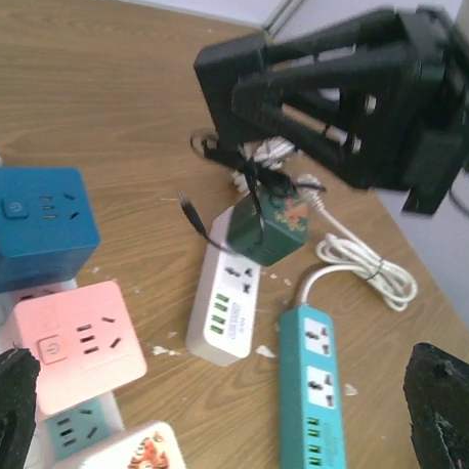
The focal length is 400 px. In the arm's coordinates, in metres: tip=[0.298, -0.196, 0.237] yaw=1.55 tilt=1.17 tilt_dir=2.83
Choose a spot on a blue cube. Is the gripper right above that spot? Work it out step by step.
Blue cube: pixel (36, 233)
Spot straight below the gripper: (20, 466)
Offset right in the picture ≈ -0.038 m, ignoring height (the point only appears right of the landing spot because of the viewpoint)
Offset up in the picture ≈ 0.106 m
Picture right, in the arm's axes = (cos(yaw), sin(yaw)) = (cos(1.55), sin(1.55)) = (0.021, 1.000)
Picture up, in the arm's axes = (-sin(yaw), cos(yaw)) = (-1.000, 0.021)
Move = offset right × picture right + offset up × picture up = -0.038 × (0.021, 1.000) + 0.106 × (-1.000, 0.021) = (-0.107, -0.036) m
Goal = tip + move = (0.298, -0.196) + (-0.107, -0.036) = (0.191, -0.232) m
Distance to move = √((-0.107)² + (-0.036)²) = 0.113 m
Lined up (within 0.02 m)? 0.113 ≥ 0.02, so no
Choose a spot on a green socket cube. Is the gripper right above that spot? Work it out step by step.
Green socket cube: pixel (286, 213)
Spot straight below the gripper: (20, 466)
Offset right in the picture ≈ 0.160 m
Offset up in the picture ≈ 0.202 m
Picture right, in the arm's axes = (cos(yaw), sin(yaw)) = (cos(1.55), sin(1.55)) = (0.021, 1.000)
Picture up, in the arm's axes = (-sin(yaw), cos(yaw)) = (-1.000, 0.021)
Move = offset right × picture right + offset up × picture up = 0.160 × (0.021, 1.000) + 0.202 × (-1.000, 0.021) = (-0.199, 0.164) m
Goal = tip + move = (0.298, -0.196) + (-0.199, 0.164) = (0.099, -0.032) m
Distance to move = √((-0.199)² + 0.164²) = 0.258 m
Lined up (within 0.02 m)? 0.258 ≥ 0.02, so no
